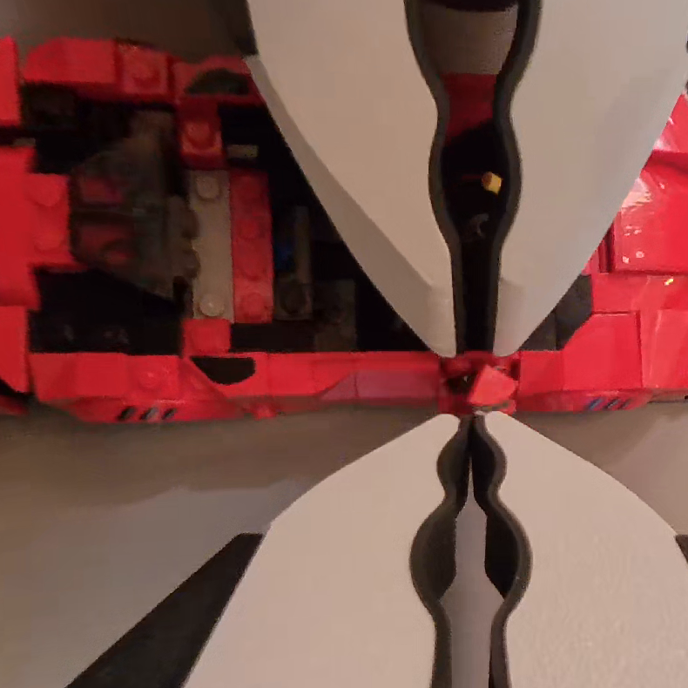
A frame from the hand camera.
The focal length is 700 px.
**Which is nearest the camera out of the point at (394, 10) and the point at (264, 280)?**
The point at (394, 10)

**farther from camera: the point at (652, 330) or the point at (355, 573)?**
The point at (652, 330)

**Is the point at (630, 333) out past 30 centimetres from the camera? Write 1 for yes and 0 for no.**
0

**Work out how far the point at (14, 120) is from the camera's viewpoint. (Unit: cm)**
14.4 centimetres

